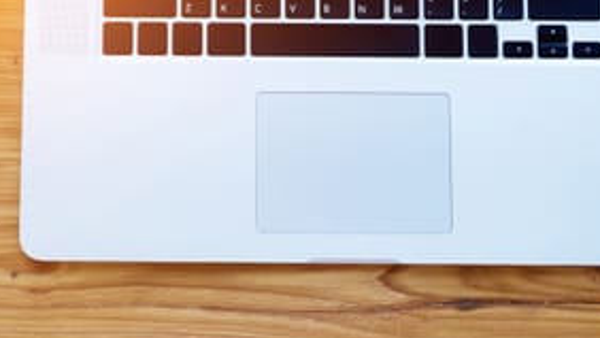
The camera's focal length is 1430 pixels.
The black key located at 335,39 — how long is it, in centimetres? -> A ruler laid along the black key located at 335,39 would read about 9.0 centimeters.
distance from camera to the black key located at 335,39, in centimetres? -> The image puts the black key located at 335,39 at a depth of 77.7 centimeters.
